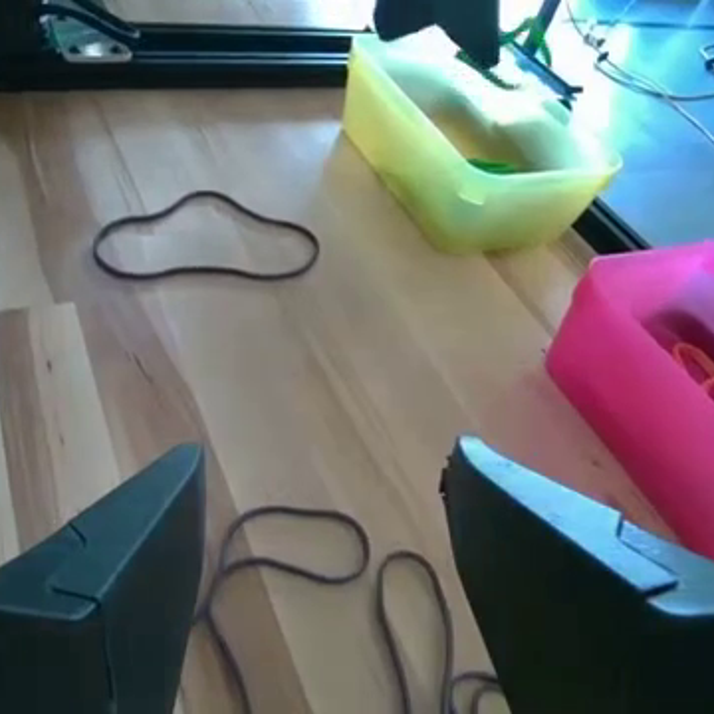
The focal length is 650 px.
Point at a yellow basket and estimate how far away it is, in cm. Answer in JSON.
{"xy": [425, 147], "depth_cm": 41.4}
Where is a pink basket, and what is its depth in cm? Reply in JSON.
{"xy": [703, 296], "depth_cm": 38.6}
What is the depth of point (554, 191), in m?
0.398
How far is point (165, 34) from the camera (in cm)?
52.0
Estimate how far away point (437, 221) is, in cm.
41.8
